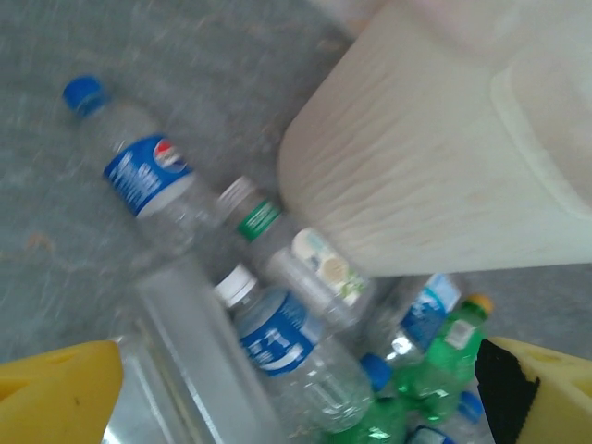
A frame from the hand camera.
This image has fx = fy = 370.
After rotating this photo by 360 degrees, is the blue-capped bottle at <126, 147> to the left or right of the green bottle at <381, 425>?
left
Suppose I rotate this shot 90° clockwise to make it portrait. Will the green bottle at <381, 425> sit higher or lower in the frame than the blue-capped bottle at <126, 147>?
lower
